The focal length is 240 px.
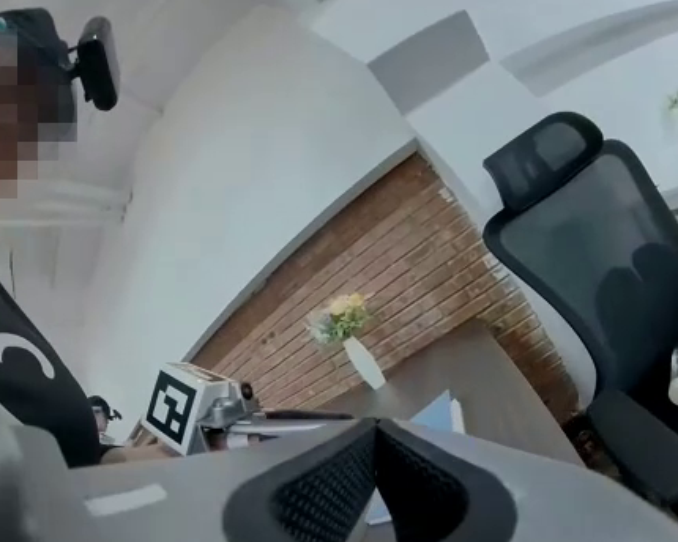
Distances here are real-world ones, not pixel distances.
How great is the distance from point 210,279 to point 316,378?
0.73m

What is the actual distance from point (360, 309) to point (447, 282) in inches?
13.82

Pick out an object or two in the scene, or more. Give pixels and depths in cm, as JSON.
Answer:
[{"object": "notebook", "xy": [437, 413], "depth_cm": 32.2}]

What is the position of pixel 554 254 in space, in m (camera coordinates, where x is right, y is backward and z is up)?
(0.483, -0.418, 0.054)

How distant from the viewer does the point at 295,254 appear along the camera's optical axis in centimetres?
111.5

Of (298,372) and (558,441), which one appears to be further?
(298,372)

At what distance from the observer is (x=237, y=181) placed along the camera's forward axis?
1107mm

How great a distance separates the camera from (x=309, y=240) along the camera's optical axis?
1084mm

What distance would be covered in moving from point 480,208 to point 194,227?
4.398 feet

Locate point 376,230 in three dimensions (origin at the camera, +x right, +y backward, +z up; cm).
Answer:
(14.7, -96.4, 16.5)

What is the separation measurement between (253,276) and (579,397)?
1512mm

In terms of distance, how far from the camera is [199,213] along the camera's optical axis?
1.22 meters

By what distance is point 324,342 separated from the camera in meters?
0.84

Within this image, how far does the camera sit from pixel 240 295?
3.699ft

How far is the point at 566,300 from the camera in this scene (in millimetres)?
380

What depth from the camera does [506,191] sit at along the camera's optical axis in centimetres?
46.7

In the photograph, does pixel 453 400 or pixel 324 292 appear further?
pixel 324 292

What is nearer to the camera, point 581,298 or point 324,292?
point 581,298
